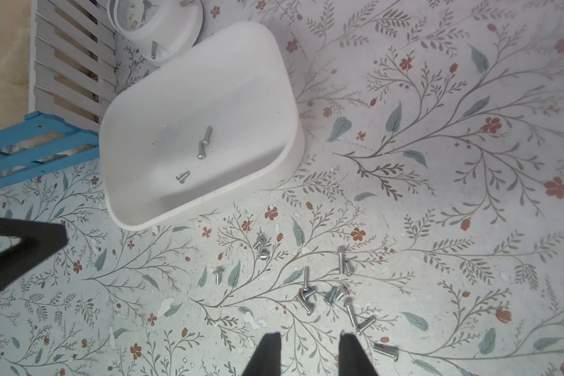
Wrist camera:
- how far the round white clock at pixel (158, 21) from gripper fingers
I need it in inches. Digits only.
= 15.8
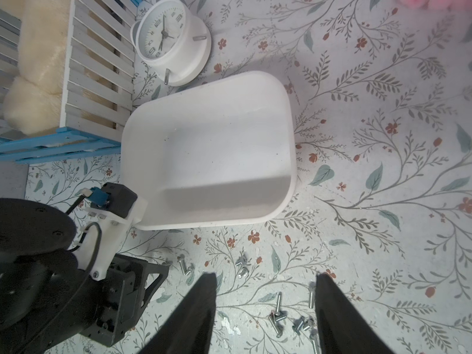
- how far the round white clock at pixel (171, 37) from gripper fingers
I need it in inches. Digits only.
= 13.9
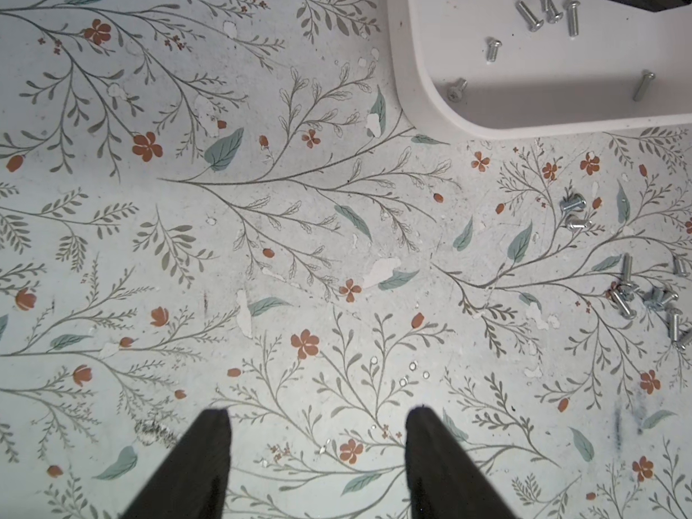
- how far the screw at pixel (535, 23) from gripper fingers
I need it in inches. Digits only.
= 12.0
